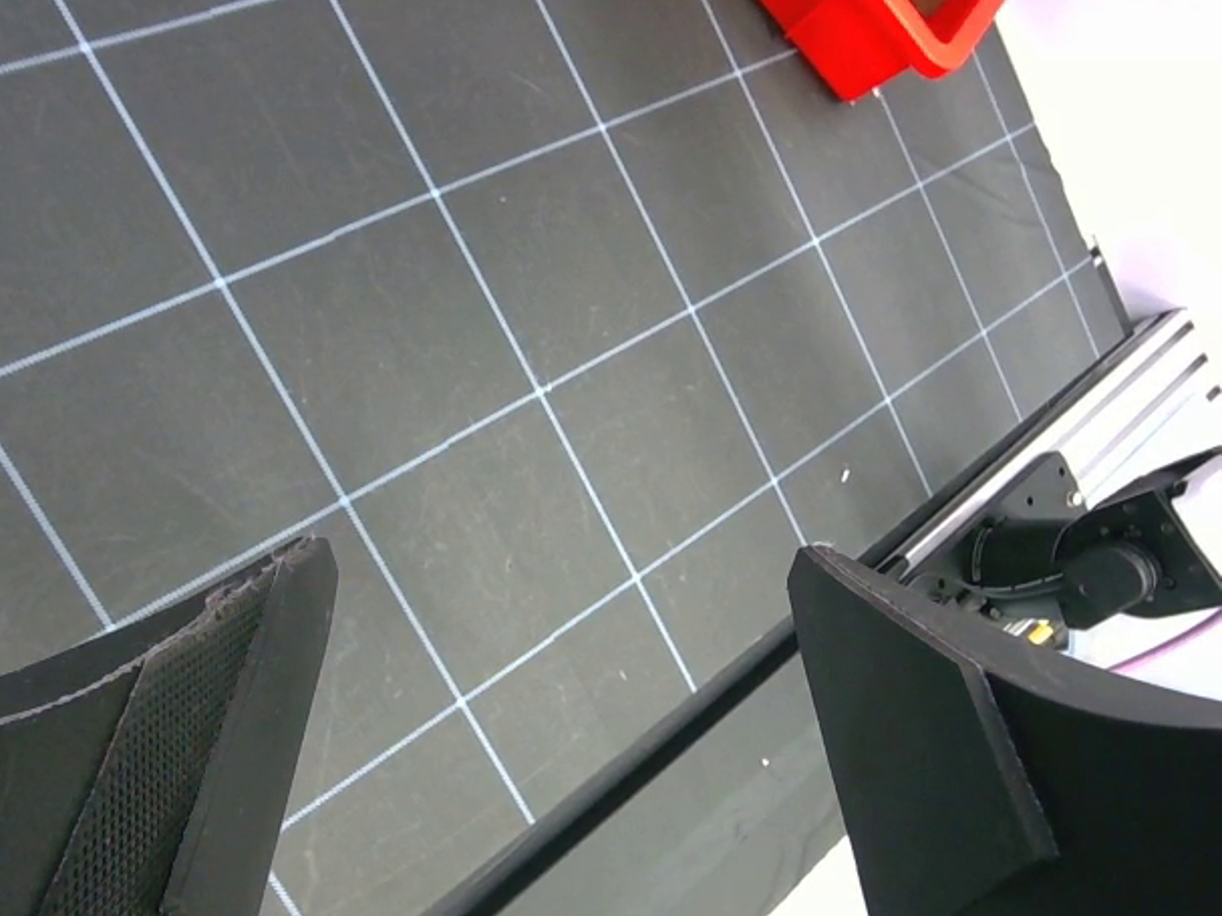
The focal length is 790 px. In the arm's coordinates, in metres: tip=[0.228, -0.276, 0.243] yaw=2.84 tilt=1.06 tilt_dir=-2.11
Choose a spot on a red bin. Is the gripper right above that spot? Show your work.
Red bin: at (862, 31)
Going straight down, the gripper lands at: (364, 571)
Offset right in the image ≈ 0.249 m
Offset up in the image ≈ 0.301 m
Image right, in the arm's axes = (cos(yaw), sin(yaw)) = (cos(2.84), sin(2.84)) = (-0.955, 0.297)
Image up, in the arm's axes = (-sin(yaw), cos(yaw)) = (-0.297, -0.955)
Move = offset right × image right + offset up × image up = 0.249 × (-0.955, 0.297) + 0.301 × (-0.297, -0.955) = (-0.327, -0.214) m
New position = tip + move = (0.228, -0.276) + (-0.327, -0.214) = (-0.099, -0.490) m
Distance to move = √((-0.327)² + (-0.214)²) = 0.391 m
Lined up (within 0.02 m)? 0.391 ≥ 0.02, so no
